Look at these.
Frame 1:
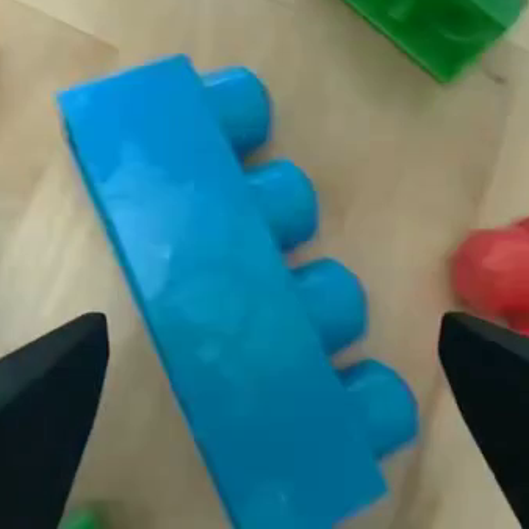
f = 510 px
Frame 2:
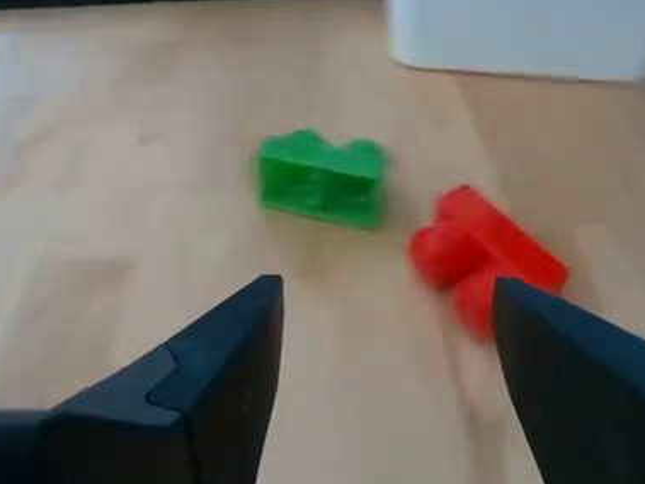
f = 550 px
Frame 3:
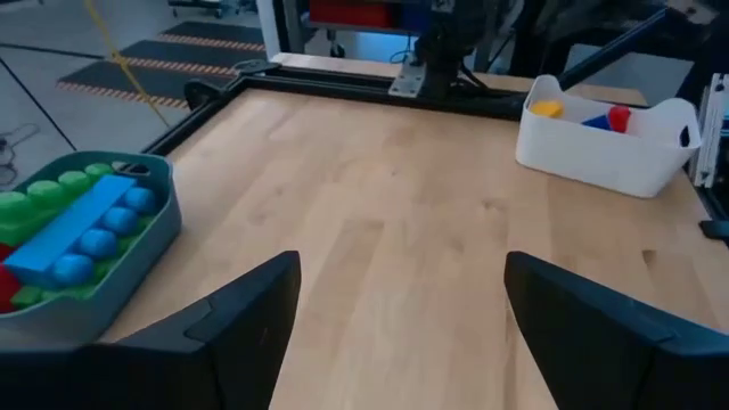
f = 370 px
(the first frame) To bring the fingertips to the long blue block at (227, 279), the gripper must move 0.009 m left, 0.005 m up and 0.021 m forward.
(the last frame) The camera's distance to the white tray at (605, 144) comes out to 0.439 m.
